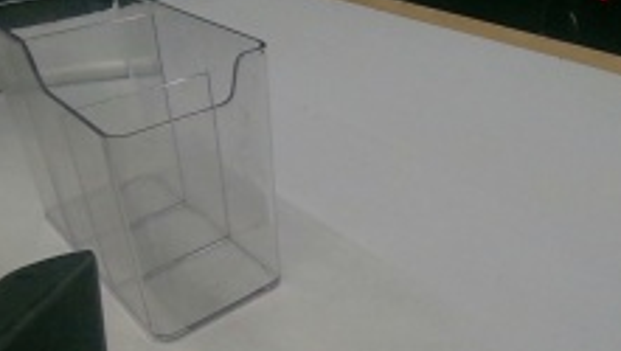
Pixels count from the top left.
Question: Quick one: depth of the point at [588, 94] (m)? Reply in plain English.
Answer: The point at [588, 94] has a depth from the camera of 0.431m.

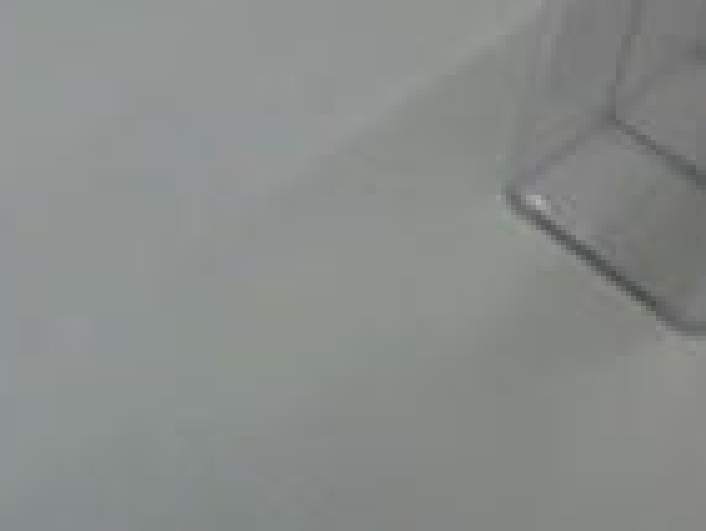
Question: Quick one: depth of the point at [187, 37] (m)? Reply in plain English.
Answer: The point at [187, 37] has a depth from the camera of 0.318m.

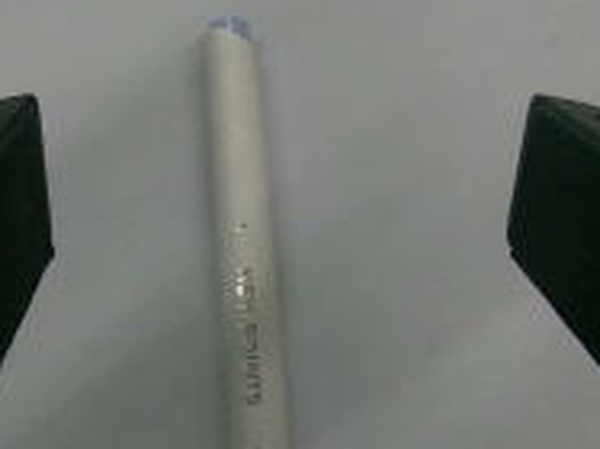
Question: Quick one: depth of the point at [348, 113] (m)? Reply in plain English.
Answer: The point at [348, 113] has a depth from the camera of 0.179m.

